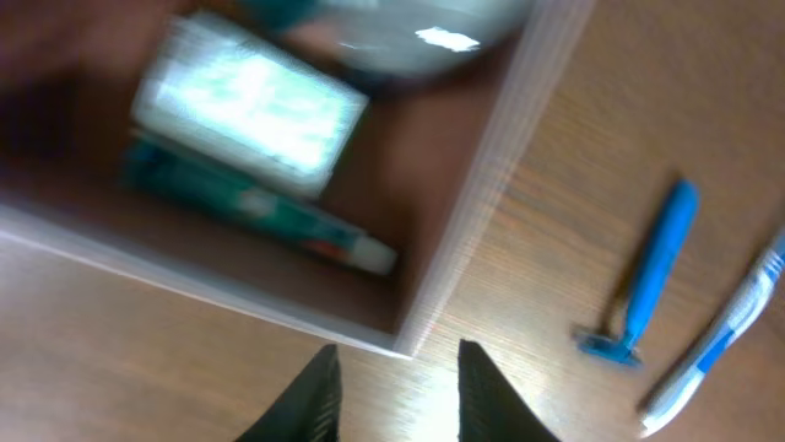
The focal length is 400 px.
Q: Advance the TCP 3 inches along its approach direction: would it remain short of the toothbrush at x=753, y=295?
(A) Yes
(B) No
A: (A)
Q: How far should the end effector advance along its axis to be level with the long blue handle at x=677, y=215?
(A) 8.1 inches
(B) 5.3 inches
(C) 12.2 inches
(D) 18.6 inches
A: (B)
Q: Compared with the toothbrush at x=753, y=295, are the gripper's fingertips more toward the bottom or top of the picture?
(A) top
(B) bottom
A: (B)
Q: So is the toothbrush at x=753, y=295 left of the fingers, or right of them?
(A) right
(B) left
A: (A)
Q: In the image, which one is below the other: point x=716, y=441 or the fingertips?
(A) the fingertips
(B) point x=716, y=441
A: (B)
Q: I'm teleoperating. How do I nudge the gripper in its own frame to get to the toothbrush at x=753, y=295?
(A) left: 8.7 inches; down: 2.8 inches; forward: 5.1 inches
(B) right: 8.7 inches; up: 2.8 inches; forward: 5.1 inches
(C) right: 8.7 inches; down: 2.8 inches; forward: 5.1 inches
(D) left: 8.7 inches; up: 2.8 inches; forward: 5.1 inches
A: (C)
